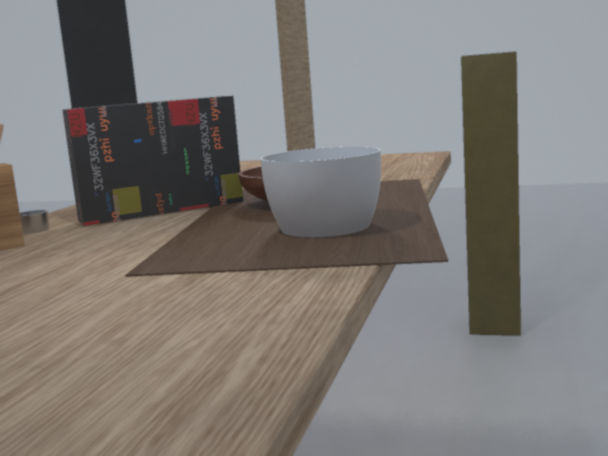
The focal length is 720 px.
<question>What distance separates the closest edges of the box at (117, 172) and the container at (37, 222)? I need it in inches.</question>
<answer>1.5</answer>
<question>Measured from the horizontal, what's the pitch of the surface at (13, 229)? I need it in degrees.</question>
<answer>90</answer>
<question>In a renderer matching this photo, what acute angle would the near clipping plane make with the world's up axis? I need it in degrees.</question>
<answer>12</answer>
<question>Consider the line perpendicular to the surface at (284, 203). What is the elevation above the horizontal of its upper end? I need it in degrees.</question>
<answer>12</answer>
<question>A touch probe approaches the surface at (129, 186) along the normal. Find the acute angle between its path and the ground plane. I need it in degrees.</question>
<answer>0</answer>
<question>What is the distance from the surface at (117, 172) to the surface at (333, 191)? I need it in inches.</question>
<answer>14.2</answer>
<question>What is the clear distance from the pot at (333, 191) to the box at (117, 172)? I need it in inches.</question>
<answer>7.6</answer>
